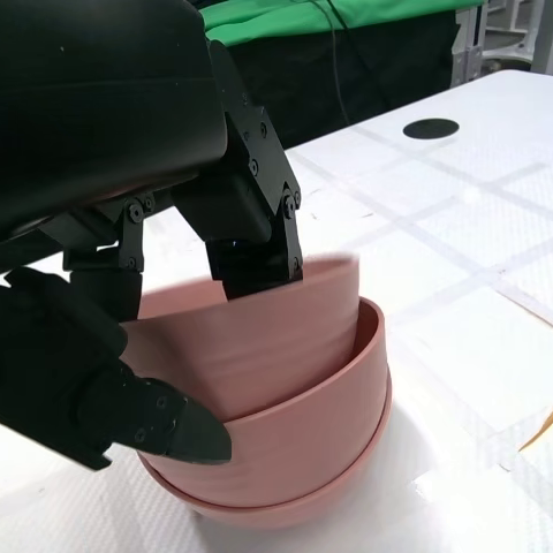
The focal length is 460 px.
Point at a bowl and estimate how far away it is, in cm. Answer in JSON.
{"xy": [294, 446], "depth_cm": 15.7}
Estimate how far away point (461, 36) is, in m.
0.879
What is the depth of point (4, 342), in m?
0.086
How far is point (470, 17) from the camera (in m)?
0.868
